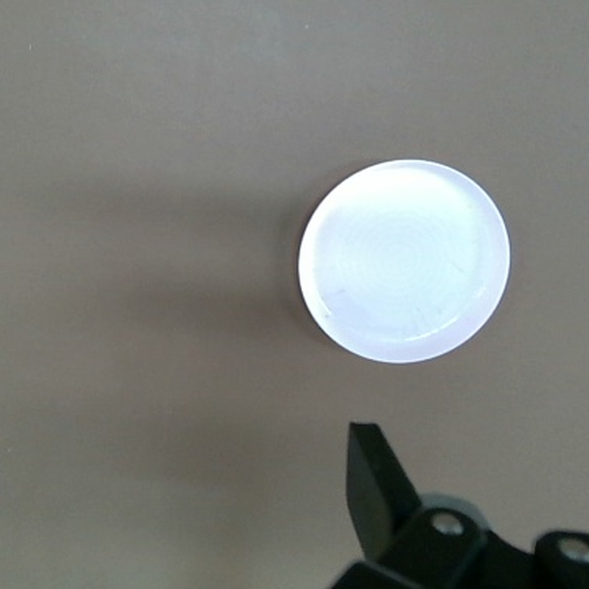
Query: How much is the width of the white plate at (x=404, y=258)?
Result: About 18.6 cm.
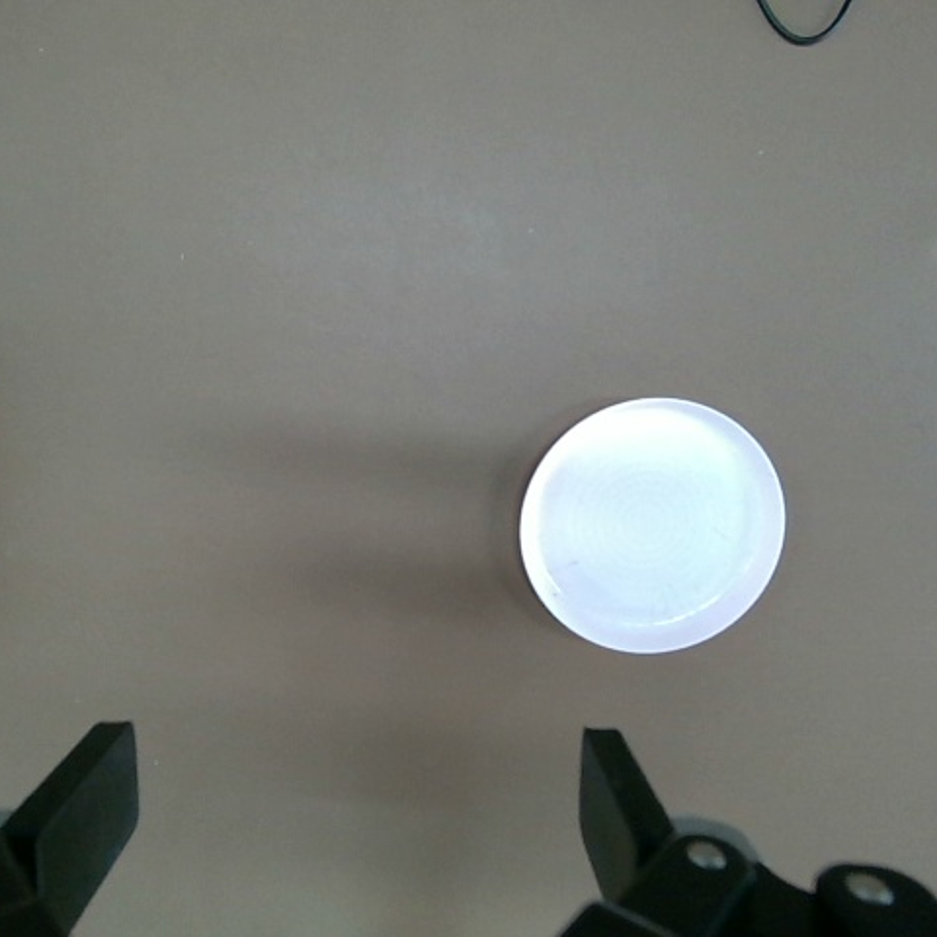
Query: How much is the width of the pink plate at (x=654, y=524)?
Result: About 18.6 cm.
